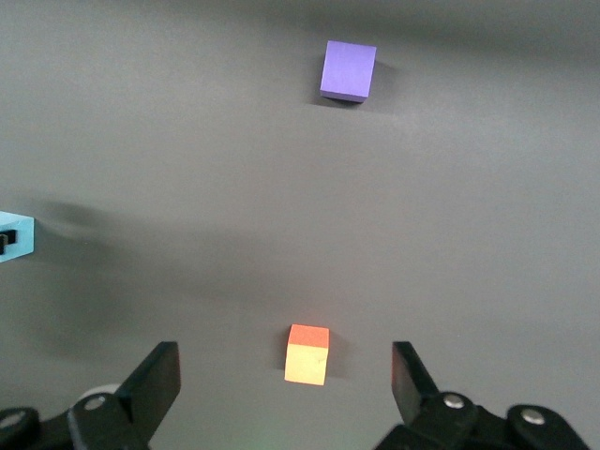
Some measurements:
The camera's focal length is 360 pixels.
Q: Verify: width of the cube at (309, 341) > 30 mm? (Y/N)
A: Y
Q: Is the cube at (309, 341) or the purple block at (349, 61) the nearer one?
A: purple block
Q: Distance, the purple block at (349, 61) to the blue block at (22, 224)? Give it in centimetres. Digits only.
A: 55.0
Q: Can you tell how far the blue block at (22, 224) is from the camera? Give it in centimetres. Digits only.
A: 56.4
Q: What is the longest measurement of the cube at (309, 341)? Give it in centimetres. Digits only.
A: 8.3
